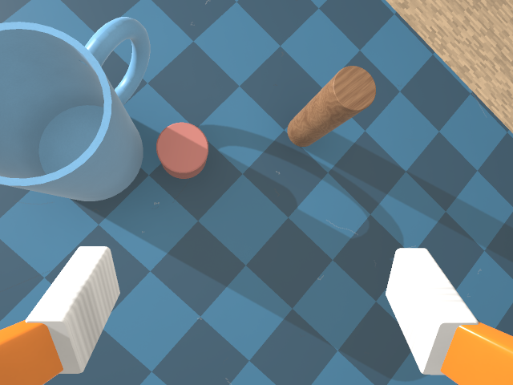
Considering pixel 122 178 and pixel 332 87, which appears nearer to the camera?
pixel 332 87

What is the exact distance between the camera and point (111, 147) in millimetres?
160

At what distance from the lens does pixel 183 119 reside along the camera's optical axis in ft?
0.82

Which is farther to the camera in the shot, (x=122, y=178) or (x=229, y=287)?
(x=229, y=287)

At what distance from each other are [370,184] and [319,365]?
5.45 inches

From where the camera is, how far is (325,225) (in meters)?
0.26

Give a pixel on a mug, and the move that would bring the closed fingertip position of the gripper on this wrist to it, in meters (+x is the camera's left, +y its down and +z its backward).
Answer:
(68,111), offset (0.123, -0.079, -0.122)

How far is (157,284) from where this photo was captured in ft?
0.78

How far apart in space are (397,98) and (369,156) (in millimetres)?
54

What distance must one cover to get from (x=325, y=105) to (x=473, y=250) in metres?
0.19

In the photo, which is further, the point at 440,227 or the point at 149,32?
the point at 440,227

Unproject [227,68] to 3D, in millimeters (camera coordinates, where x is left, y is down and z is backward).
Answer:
(22, -92, -259)

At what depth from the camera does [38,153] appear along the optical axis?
22.6 centimetres

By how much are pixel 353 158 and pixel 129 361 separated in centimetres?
21.3

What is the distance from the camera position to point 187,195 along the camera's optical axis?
0.25 meters

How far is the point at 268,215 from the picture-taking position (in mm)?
255

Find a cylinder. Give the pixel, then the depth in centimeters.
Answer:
[182,150], 21.8 centimeters

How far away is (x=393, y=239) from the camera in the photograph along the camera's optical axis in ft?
0.89

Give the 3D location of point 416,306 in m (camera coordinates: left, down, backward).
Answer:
(-0.042, 0.030, -0.093)
